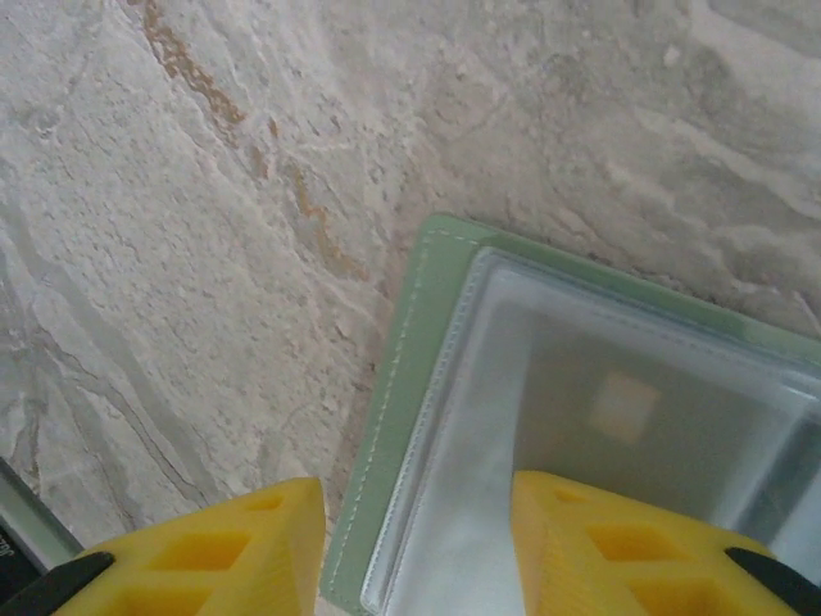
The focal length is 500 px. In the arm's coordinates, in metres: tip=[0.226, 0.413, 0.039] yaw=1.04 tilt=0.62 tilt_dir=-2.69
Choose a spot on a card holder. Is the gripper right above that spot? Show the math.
Card holder: pixel (425, 385)
Where the gripper would land: (454, 468)
Offset right in the picture ~ -0.007 m
Offset up in the picture ~ 0.017 m
Picture right, in the arm's axes = (cos(yaw), sin(yaw)) = (cos(1.04), sin(1.04)) = (0.506, 0.862)
Picture up, in the arm's axes = (-sin(yaw), cos(yaw)) = (-0.862, 0.506)
Move = offset right * picture right + offset up * picture up = -0.007 * (0.506, 0.862) + 0.017 * (-0.862, 0.506) = (-0.018, 0.003) m
New position = tip + move = (0.226, 0.413) + (-0.018, 0.003) = (0.208, 0.416) m
Length of the move = sqrt((-0.018)**2 + 0.003**2) = 0.018 m
Lined up (within 0.02 m)? 0.018 < 0.02, so yes
